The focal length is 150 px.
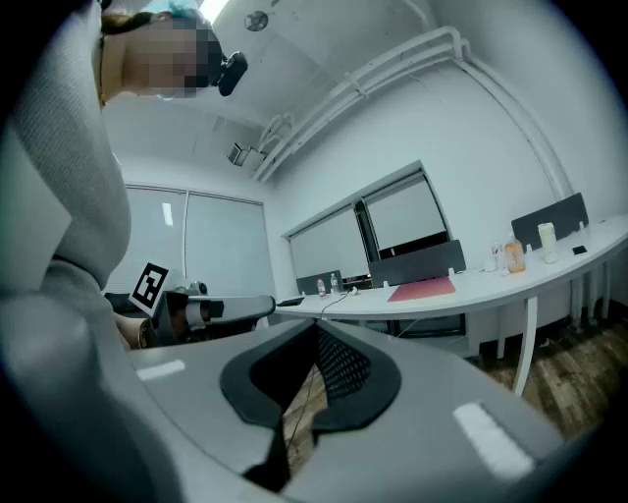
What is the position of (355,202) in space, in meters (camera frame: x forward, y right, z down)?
(1.696, 0.450, -0.546)

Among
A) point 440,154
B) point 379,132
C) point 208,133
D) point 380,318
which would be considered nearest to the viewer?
point 380,318

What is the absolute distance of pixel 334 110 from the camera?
1.326 metres

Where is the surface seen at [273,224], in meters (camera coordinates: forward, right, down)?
(2.313, -0.722, -0.389)

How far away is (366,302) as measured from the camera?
3.067 ft

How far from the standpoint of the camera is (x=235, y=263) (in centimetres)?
176.5

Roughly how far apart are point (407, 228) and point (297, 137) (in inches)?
71.14

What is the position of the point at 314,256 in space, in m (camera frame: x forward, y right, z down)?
(2.059, -0.049, 0.117)

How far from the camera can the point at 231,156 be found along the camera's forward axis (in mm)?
1948

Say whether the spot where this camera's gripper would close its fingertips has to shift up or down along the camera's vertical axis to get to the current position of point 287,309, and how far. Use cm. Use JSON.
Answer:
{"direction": "down", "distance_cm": 51.4}

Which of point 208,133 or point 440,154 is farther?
point 208,133

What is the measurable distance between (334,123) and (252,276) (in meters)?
2.367

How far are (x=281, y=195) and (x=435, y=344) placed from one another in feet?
9.434

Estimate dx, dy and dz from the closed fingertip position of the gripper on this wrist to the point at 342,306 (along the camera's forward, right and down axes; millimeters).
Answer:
(889, 183, 352)

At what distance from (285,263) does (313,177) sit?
4.404 feet

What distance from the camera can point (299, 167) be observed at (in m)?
2.101

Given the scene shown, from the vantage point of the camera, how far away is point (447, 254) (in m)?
0.879

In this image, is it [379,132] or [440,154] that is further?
[379,132]

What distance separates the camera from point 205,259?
1.510 m

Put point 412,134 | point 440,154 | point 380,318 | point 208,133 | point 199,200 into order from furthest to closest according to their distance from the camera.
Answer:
1. point 208,133
2. point 199,200
3. point 412,134
4. point 440,154
5. point 380,318

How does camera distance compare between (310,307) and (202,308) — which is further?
(310,307)

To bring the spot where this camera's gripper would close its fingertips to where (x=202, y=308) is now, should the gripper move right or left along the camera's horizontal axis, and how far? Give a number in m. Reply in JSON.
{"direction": "left", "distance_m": 0.118}

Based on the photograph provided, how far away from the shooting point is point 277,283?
207.8 cm

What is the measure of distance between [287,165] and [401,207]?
1.973m

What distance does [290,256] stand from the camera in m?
2.384

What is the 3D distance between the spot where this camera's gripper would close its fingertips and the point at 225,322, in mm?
99

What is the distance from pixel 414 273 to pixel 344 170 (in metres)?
1.292
